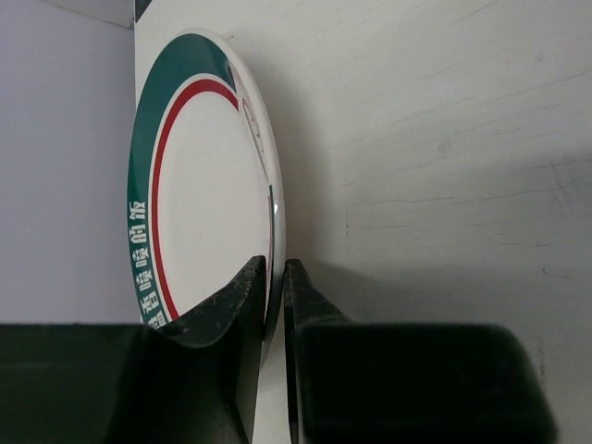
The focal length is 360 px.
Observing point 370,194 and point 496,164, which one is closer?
point 496,164

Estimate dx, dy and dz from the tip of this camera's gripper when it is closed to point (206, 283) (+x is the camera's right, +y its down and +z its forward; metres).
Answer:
(-0.044, 0.018, 0.069)

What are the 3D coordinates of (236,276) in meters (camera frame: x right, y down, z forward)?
(-0.017, 0.017, 0.119)

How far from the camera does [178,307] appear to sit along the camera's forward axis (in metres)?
0.235

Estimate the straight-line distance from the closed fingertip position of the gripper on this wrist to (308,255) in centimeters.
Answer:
1.7

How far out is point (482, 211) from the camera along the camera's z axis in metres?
0.103

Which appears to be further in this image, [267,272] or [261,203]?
[261,203]

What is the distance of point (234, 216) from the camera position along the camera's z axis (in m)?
0.193

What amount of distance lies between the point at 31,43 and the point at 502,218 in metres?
0.415

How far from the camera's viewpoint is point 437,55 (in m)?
0.113

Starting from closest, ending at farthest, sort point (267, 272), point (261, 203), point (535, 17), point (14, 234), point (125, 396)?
point (125, 396)
point (535, 17)
point (267, 272)
point (261, 203)
point (14, 234)

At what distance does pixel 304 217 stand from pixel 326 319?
82 mm

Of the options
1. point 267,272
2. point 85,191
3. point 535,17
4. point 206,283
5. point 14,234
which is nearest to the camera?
point 535,17

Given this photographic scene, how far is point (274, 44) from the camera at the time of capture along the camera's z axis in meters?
0.178

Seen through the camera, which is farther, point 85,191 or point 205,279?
point 85,191

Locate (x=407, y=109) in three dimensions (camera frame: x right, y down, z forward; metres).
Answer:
(0.040, -0.039, 0.121)

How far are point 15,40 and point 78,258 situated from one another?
0.677 ft

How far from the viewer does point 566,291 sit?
88 mm

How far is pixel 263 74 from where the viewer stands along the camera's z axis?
0.605 feet

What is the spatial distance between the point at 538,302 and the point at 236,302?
78mm

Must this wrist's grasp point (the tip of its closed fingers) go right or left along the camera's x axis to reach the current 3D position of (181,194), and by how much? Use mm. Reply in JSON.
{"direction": "left", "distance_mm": 65}

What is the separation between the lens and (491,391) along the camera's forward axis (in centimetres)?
3.0

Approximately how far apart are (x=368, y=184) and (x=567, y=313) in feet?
0.231

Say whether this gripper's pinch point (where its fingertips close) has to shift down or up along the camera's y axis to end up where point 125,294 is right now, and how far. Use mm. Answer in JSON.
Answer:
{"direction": "down", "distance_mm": 54}

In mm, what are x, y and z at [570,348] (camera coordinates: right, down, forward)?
(68, 30, 87)

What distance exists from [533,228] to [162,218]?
222 millimetres

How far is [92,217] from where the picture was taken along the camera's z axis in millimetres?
357
